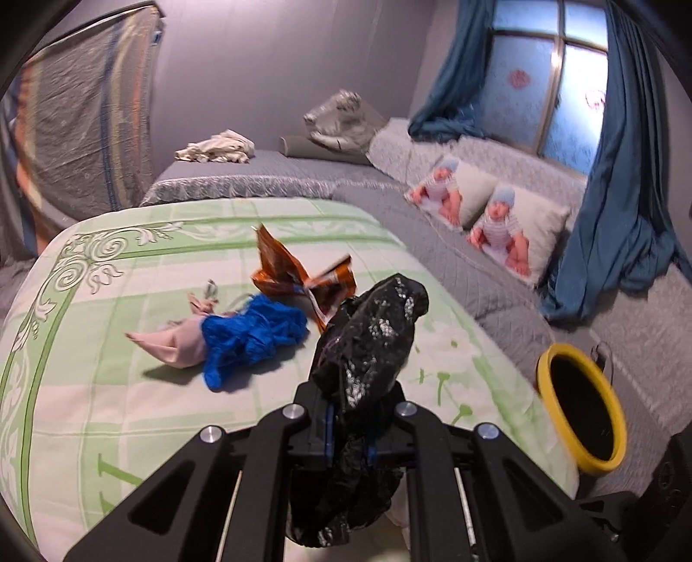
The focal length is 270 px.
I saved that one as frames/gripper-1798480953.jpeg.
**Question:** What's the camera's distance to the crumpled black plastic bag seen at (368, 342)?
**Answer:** 3.4 in.

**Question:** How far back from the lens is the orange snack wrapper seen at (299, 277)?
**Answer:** 11.0 in.

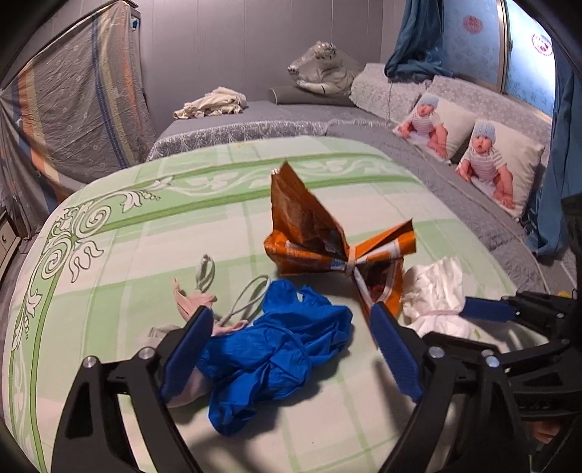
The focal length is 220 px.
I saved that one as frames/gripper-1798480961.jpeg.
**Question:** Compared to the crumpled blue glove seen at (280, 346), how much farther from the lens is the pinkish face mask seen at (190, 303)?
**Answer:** 0.8 in.

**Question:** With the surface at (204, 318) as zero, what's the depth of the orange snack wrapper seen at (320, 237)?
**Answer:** 2.3 in.

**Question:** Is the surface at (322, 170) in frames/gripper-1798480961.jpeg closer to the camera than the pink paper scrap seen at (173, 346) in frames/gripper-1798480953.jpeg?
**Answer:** No.

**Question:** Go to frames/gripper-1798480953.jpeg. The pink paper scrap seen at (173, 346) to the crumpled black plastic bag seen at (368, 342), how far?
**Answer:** 7.6 in.

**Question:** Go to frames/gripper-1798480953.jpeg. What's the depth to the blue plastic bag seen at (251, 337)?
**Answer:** 8.9 in.

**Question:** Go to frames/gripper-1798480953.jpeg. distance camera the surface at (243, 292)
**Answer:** 11.9 in.

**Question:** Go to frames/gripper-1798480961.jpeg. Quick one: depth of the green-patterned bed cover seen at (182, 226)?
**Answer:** 8.9 in.

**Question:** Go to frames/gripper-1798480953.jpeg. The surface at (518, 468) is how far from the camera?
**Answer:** 1.9 in.

